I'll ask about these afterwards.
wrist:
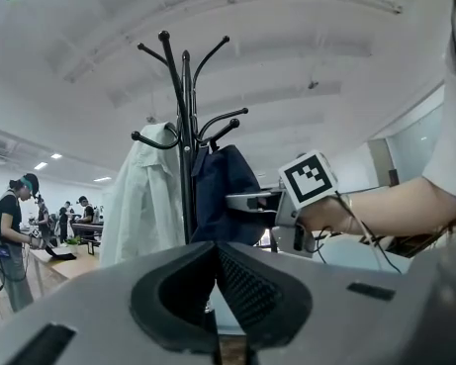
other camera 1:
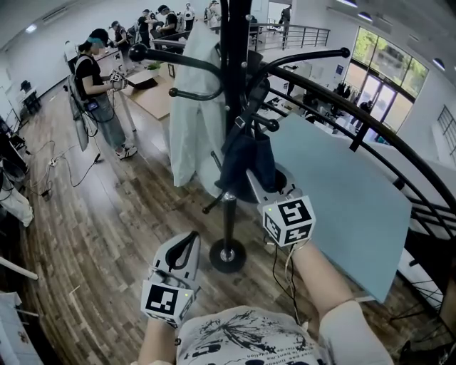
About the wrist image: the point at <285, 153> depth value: 5.48 m
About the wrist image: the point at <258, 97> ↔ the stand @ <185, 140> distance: 3.66 m
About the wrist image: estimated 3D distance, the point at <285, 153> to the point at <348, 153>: 2.44 m
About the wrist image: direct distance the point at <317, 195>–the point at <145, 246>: 0.44 m
